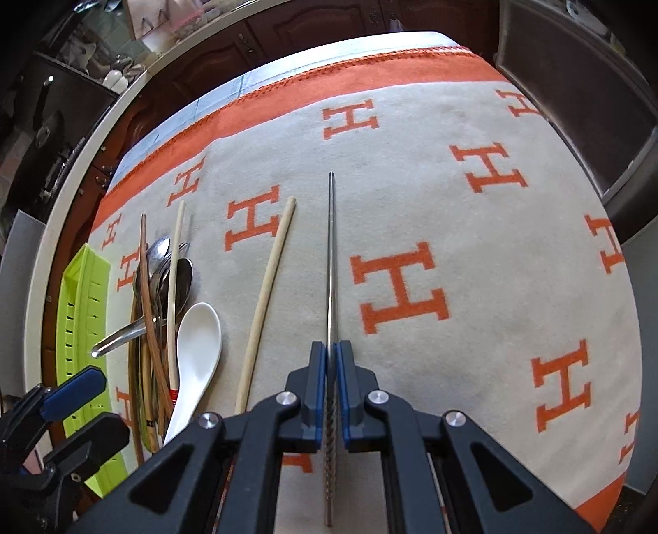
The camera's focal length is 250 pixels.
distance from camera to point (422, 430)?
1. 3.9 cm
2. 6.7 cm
2
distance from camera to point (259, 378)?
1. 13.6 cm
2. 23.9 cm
1
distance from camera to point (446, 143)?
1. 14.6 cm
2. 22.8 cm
1
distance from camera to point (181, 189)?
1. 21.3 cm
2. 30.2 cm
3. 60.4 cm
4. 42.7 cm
1
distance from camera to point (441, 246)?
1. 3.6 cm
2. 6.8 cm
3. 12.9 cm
3
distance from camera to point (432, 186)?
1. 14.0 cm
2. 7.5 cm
1
